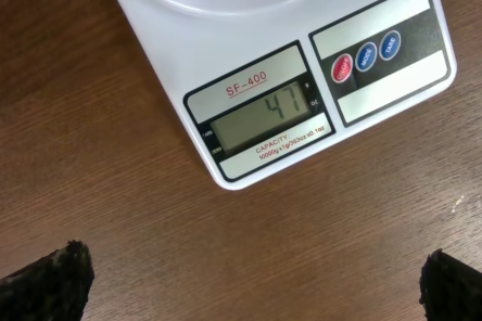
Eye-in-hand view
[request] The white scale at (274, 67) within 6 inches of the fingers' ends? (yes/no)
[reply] yes
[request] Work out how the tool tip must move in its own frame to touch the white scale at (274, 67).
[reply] 0.2 inches to the right, 1.1 inches up, 4.4 inches forward
